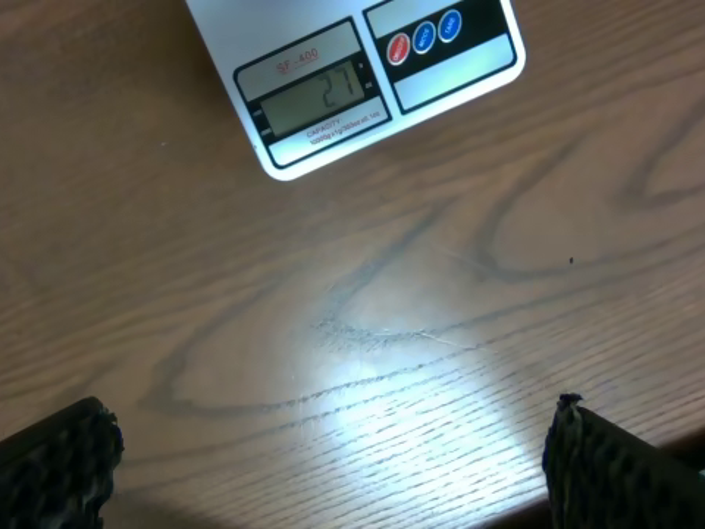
* **estimated depth of the coloured buttons near x=425, y=37 (cm):** 24
* **depth at the small display near x=312, y=106 (cm):** 25
* **lens-to-scale near x=348, y=74 distance (cm):** 25
